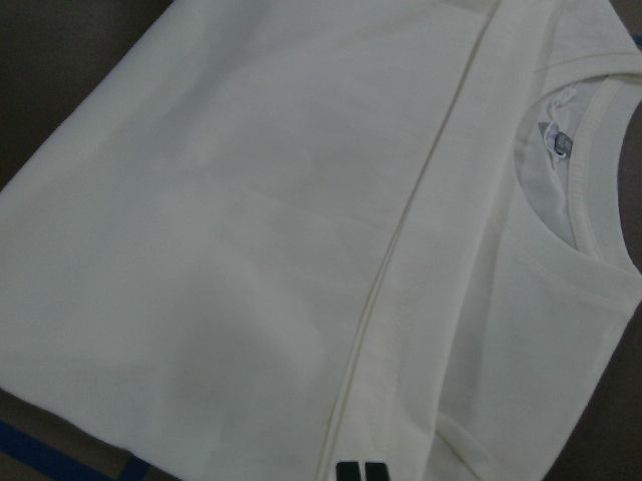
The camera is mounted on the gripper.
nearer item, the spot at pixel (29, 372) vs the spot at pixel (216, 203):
the spot at pixel (29, 372)
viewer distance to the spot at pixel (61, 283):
23.4 cm
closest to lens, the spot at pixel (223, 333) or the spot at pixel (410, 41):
the spot at pixel (223, 333)
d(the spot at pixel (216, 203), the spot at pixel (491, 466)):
18.7 cm
